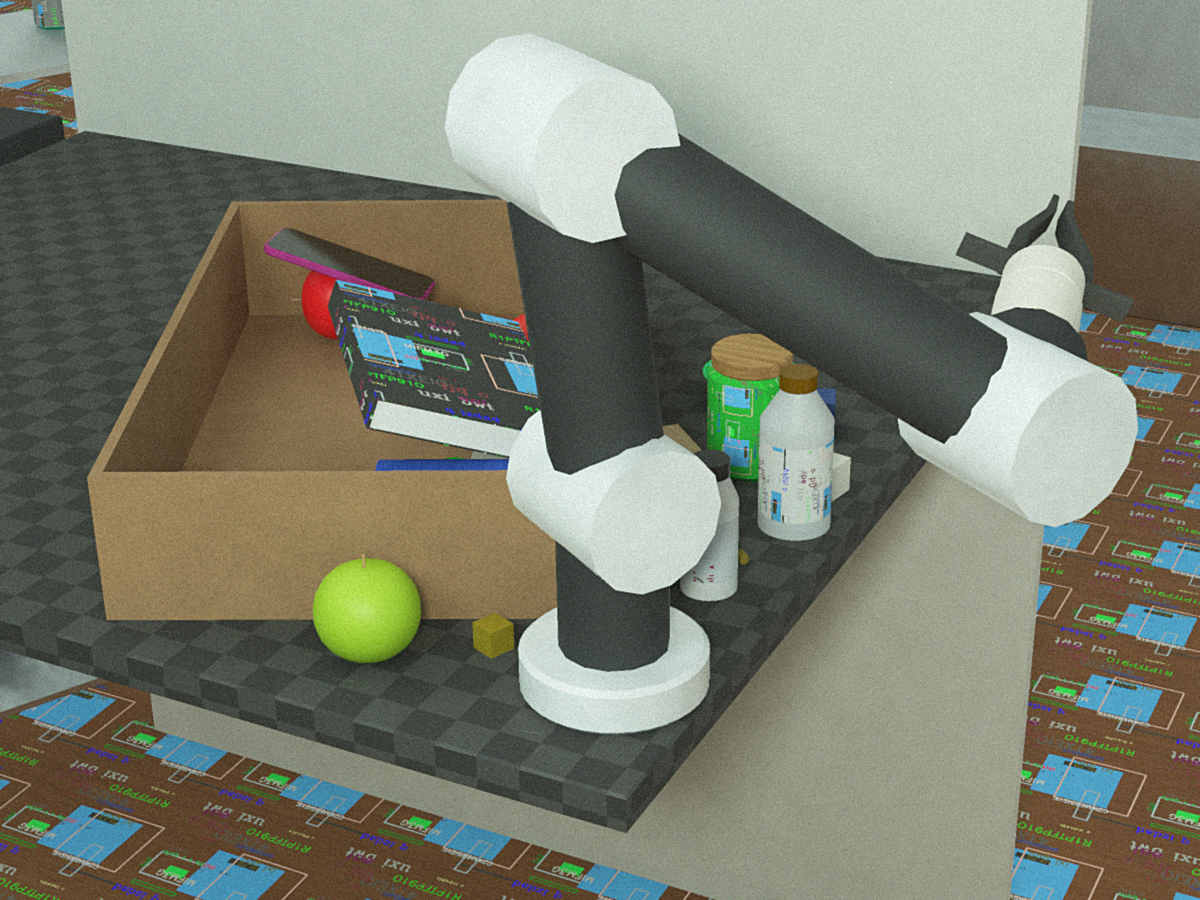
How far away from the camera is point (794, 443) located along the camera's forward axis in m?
1.621

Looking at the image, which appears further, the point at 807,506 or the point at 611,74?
the point at 807,506

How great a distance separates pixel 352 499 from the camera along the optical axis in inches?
59.58

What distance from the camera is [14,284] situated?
2.183 meters

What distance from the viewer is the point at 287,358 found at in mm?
1991

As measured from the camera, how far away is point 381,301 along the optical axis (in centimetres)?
173.8

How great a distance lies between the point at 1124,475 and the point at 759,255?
2.665m

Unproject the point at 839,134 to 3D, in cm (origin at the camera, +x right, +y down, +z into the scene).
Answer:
(25.2, -33.2, 218.6)

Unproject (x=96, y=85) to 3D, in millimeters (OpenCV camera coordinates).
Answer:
(-636, -460, 2624)

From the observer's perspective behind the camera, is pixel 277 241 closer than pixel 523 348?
No

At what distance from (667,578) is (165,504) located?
0.388 m

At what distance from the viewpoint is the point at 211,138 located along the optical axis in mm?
2573

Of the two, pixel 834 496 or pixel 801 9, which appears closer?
pixel 834 496

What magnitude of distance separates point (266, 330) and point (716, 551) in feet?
2.221

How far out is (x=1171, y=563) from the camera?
11.414 ft

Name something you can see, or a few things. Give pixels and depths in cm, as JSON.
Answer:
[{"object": "bottle", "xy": [795, 458], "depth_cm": 162.7}, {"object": "phone", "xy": [347, 264], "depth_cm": 197.1}]

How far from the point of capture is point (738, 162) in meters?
2.253

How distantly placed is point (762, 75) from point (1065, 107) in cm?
32.5
